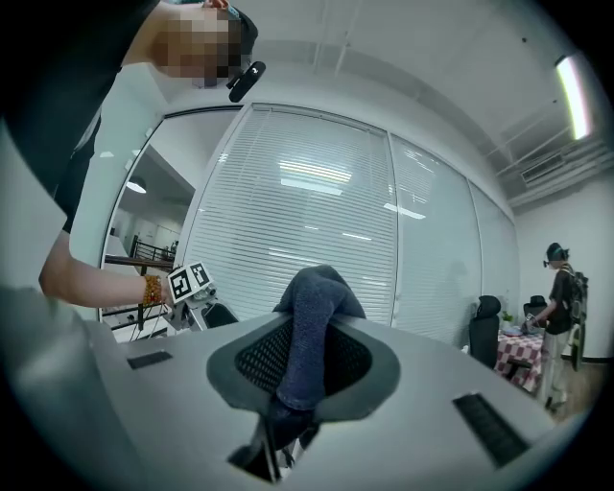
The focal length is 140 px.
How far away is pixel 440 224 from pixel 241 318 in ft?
4.500

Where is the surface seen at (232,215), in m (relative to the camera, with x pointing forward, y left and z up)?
(0.674, 0.376, 0.134)

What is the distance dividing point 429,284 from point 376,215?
550 millimetres

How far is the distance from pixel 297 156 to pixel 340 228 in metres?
0.501

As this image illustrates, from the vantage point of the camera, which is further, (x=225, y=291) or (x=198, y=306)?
(x=225, y=291)

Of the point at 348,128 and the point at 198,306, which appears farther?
the point at 348,128

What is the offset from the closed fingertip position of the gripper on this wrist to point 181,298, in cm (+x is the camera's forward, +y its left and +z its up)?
(12.2, 24.9, -6.3)

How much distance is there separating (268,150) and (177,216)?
601.8 centimetres

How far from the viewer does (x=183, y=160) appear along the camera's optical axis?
5.055ft

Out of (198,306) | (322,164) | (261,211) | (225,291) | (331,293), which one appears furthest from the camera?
(322,164)

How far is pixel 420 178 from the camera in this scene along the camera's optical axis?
0.874m

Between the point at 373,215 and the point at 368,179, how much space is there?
23.8 centimetres

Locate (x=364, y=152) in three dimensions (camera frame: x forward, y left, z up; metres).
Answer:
(0.858, -0.387, 0.607)

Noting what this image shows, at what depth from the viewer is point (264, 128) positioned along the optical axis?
813 millimetres

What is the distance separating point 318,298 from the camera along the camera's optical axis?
8.8 cm

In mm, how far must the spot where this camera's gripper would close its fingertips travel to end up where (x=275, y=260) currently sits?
573

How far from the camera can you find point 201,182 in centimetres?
65.9

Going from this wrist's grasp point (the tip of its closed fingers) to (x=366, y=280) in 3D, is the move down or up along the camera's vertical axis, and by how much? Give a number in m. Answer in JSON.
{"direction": "down", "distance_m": 0.144}

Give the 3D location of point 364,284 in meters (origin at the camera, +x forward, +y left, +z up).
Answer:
(0.685, -0.286, -0.215)

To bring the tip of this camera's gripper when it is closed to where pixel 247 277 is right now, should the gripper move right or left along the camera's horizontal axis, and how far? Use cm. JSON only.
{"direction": "left", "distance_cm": 27.2}

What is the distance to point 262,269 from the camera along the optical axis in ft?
2.114

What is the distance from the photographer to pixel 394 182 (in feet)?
2.711

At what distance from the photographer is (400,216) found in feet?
2.524

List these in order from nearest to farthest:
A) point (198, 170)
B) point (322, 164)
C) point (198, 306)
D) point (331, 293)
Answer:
point (331, 293), point (198, 306), point (322, 164), point (198, 170)

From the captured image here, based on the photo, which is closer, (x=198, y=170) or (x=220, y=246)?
(x=220, y=246)

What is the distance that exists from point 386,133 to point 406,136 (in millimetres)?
221

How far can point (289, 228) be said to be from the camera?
69.8 cm
